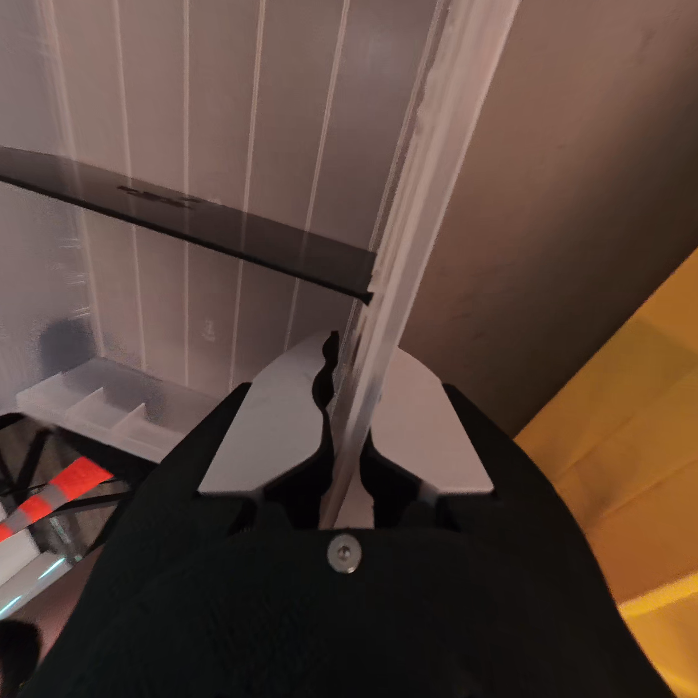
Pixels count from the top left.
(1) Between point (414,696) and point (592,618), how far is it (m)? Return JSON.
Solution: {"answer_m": 0.031}
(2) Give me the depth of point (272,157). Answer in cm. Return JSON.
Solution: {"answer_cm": 15.0}
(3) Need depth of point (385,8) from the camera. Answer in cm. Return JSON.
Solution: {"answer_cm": 11.4}
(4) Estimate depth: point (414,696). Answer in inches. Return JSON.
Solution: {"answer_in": 1.4}
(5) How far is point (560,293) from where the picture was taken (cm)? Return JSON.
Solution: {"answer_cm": 13.5}
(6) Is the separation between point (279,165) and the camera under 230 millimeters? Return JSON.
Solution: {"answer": true}
